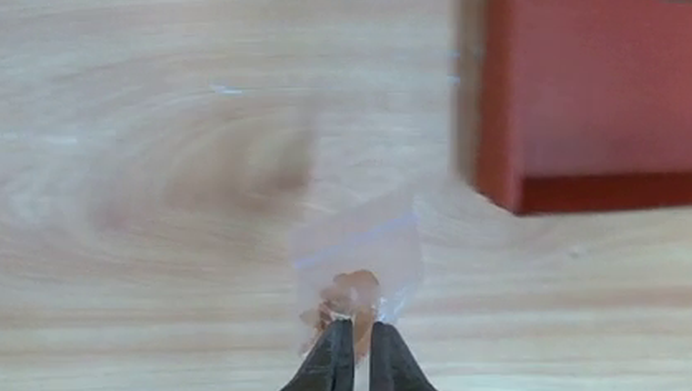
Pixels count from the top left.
Estimate the distance from the camera to the point at (113, 226). Use inches.
8.3 in
Assess if the point at (67, 24) is at a larger distance from the camera than the point at (545, 295). Reply YES or NO.
NO
Please report the distance between the lens and the point at (100, 88). Use inches.
7.9 in
Give me the depth of the point at (239, 33). Use inches.
8.1 in
